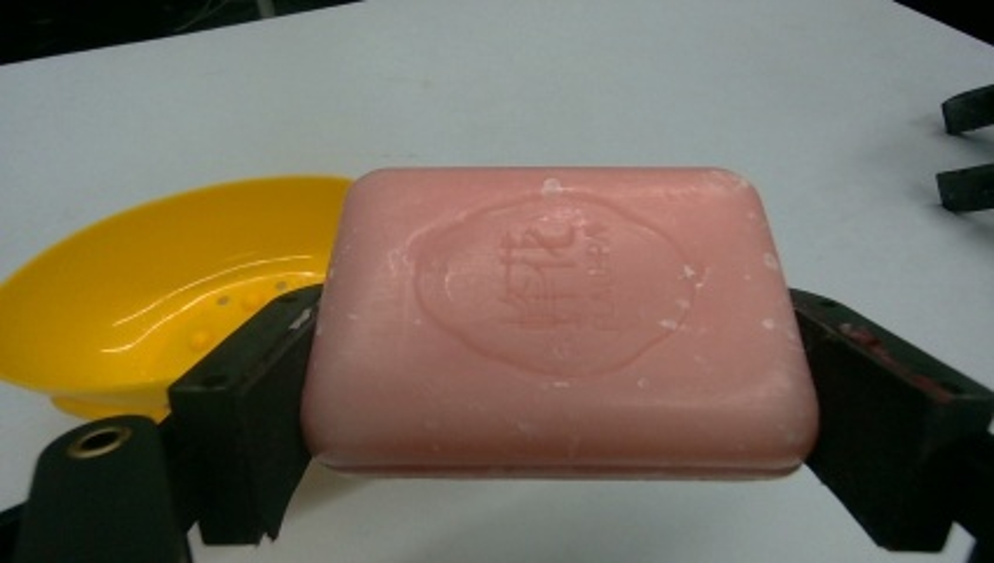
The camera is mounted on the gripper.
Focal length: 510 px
width check, the pink soap bar vs 100 millimeters: is it wider
no
Which one is closer up, the yellow dish or the pink soap bar?
the pink soap bar
